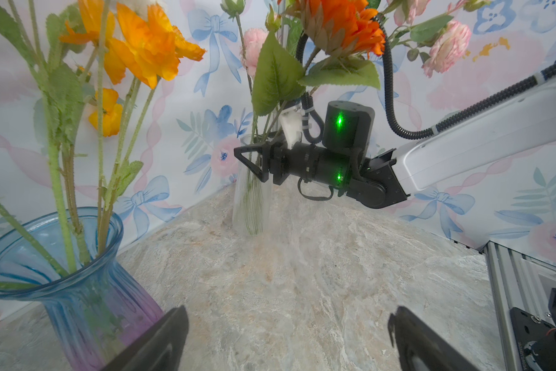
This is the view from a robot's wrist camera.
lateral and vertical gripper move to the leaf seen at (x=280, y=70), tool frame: left 0.7 cm / up 9.8 cm
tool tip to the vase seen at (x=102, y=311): 26.5 cm
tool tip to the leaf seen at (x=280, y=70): 24.9 cm
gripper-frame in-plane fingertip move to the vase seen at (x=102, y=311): left 20.9 cm / down 12.8 cm
